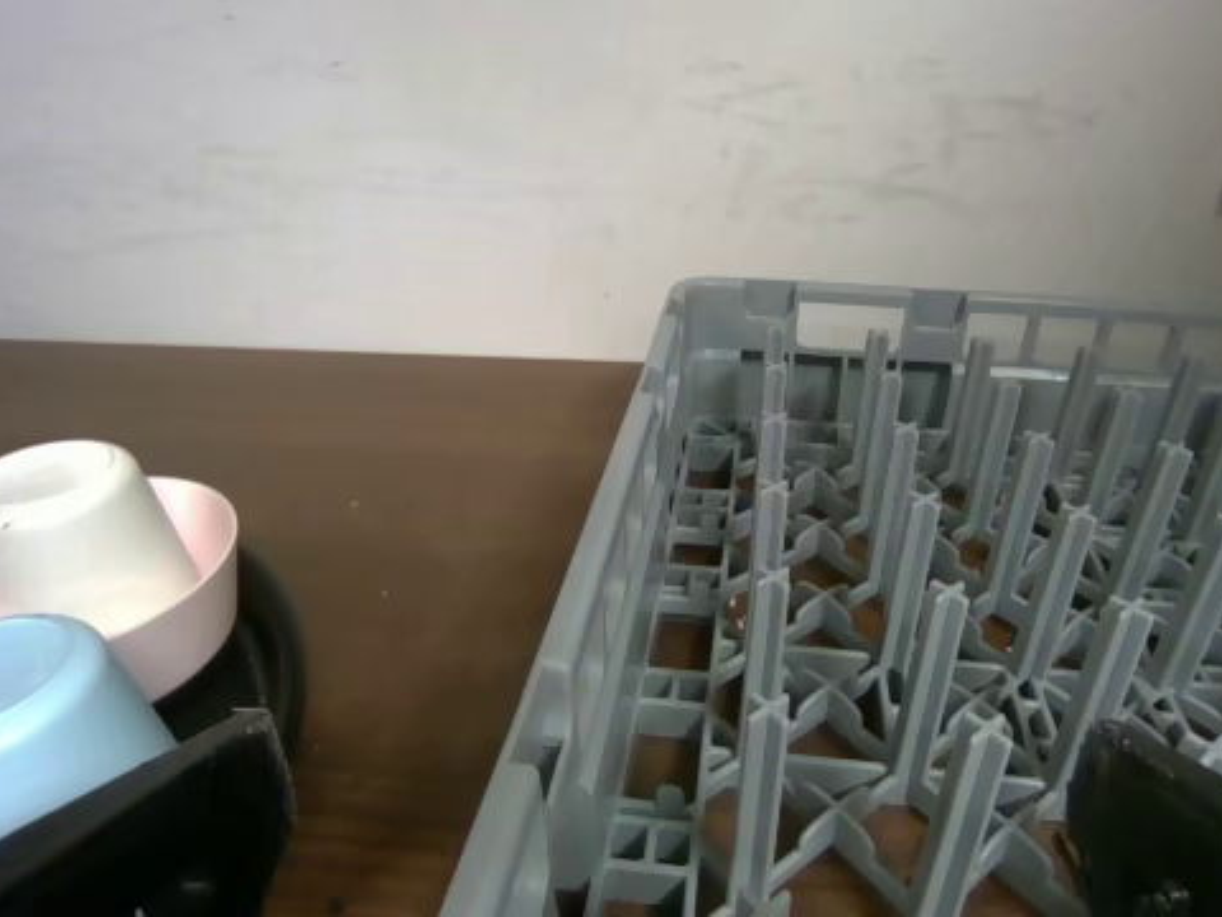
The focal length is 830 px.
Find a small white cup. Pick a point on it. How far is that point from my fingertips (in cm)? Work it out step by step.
Where the fingertips would meet: at (675, 758), depth ≈ 9.5 cm
Small white cup: at (70, 548), depth ≈ 28.8 cm
Forward = object depth − fingertip depth = 28.8 − 9.5 = 19.3 cm
Right of the fingertips ≈ -21.4 cm
Down from the fingertips ≈ -0.2 cm
Total distance = √(forward² + right² + down²) = √(19.3² + (-21.4)² + (-0.2)²) = 28.8 cm
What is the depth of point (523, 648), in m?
0.36
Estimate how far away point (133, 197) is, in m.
0.58
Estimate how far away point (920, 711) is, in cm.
26.9
